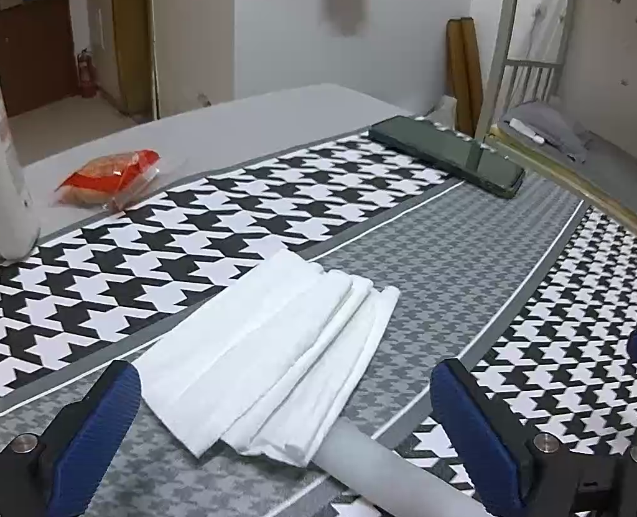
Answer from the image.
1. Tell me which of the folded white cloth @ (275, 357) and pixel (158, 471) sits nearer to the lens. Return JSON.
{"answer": "pixel (158, 471)"}
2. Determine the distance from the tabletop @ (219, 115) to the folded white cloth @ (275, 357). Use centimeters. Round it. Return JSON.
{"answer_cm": 34}
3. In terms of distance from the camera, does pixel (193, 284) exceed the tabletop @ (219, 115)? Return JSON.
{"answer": false}
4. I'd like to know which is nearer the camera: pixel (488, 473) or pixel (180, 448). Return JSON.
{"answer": "pixel (488, 473)"}
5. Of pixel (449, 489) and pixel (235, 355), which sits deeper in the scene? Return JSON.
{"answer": "pixel (235, 355)"}
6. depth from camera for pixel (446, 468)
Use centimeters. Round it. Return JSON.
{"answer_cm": 14}
